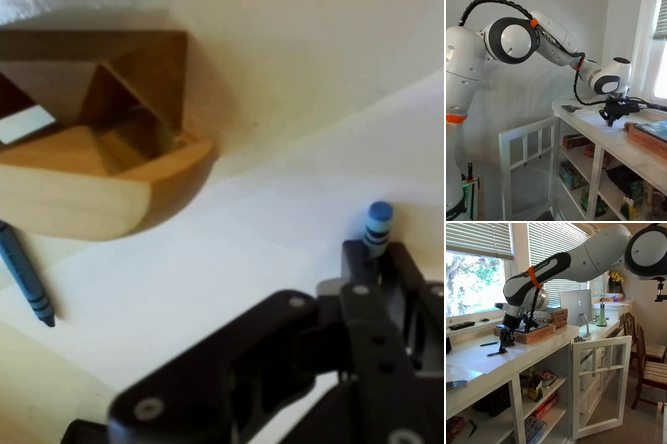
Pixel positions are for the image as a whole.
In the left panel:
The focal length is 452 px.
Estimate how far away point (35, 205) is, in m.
0.116
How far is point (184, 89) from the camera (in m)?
0.136
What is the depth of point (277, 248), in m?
0.177
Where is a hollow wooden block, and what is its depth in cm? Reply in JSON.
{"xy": [45, 197], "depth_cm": 11.4}
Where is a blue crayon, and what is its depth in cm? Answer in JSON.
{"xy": [378, 225], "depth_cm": 15.3}
